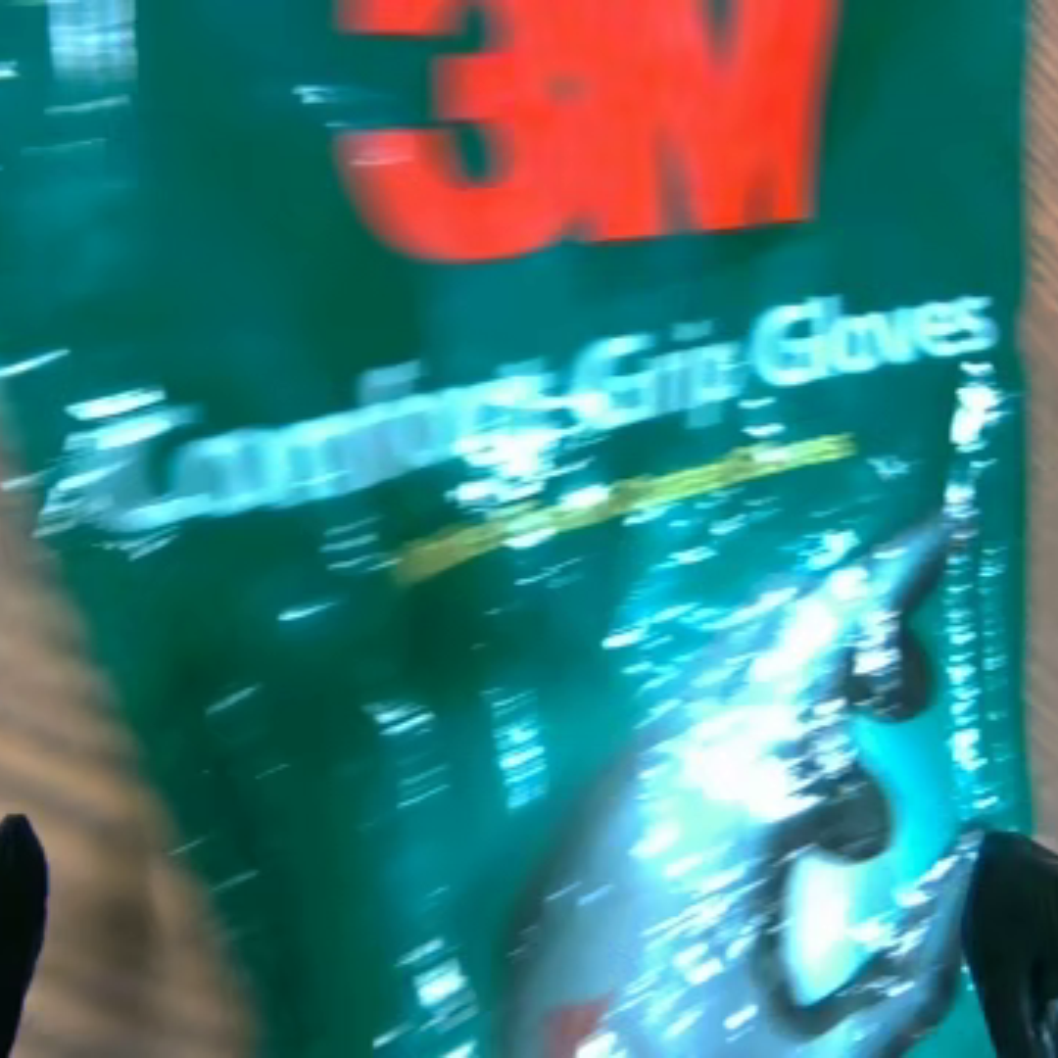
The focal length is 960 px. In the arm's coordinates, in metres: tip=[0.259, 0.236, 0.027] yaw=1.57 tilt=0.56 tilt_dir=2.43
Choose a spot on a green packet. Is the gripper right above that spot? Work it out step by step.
Green packet: at (498, 295)
Spot straight below the gripper: (408, 784)
Gap right in the image ≈ 0.011 m
Gap up in the image ≈ 0.065 m
Image right, in the arm's axes = (cos(yaw), sin(yaw)) = (cos(1.57), sin(1.57)) = (0.001, 1.000)
Image up, in the arm's axes = (-sin(yaw), cos(yaw)) = (-1.000, 0.001)
Move = gap right × image right + gap up × image up = 0.011 × (0.001, 1.000) + 0.065 × (-1.000, 0.001) = (-0.065, 0.011) m
Target = tip + move = (0.259, 0.236) + (-0.065, 0.011) = (0.194, 0.247) m
Length of the move = √((-0.065)² + 0.011²) = 0.066 m
Lined up (within 0.02 m)? 0.066 ≥ 0.02, so no
